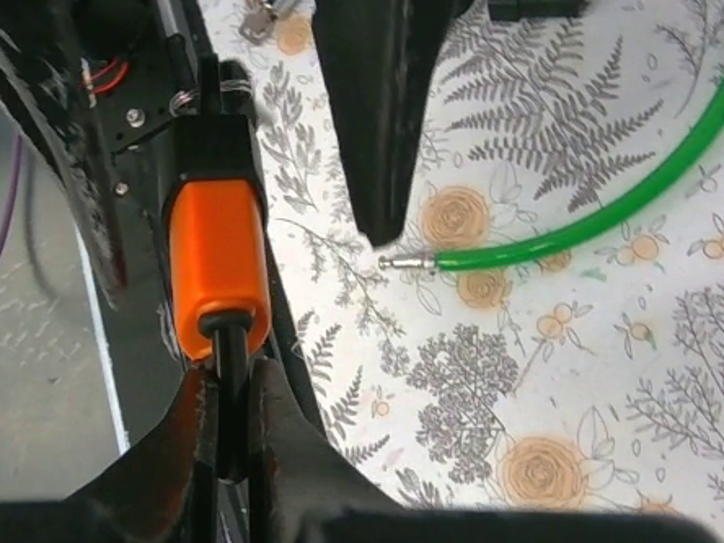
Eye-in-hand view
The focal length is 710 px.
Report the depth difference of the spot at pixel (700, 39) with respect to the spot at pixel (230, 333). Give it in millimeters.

265

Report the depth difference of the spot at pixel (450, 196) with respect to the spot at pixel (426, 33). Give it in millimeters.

284

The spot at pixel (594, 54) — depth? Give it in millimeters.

414

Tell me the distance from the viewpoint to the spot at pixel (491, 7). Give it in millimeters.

418

